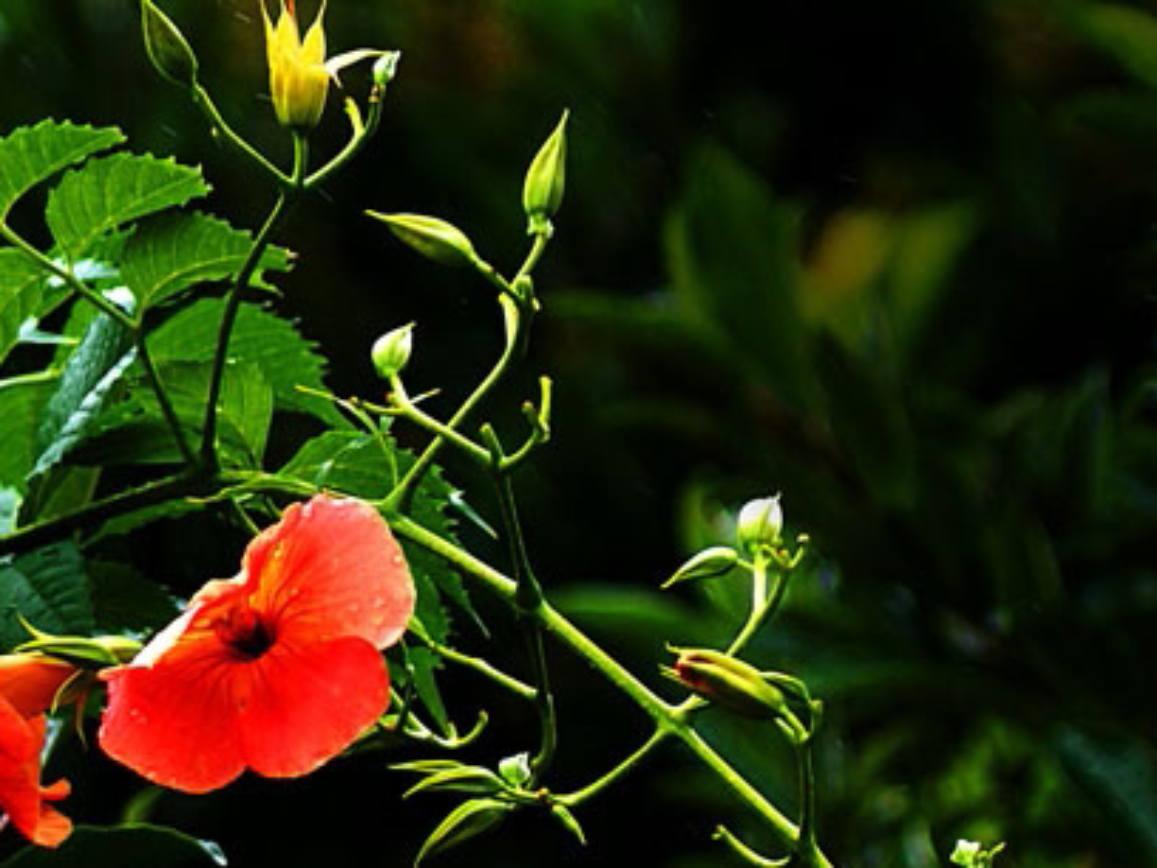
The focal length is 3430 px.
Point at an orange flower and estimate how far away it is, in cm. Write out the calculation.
Pixel: (267, 656)
Edge pixels: (134, 770), (395, 543)
Apparent size = sqrt((395 - 134)^2 + (770 - 543)^2) = 346 px
Actual size ≈ 7.0 cm
Depth = focal length * actual size / apparent size = 3430 * 7.0 / 346 = 69.4 cm
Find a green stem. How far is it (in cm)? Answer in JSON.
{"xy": [769, 815], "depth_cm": 70.0}
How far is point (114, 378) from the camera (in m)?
0.761
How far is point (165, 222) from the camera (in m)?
0.749
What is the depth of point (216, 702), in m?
0.698
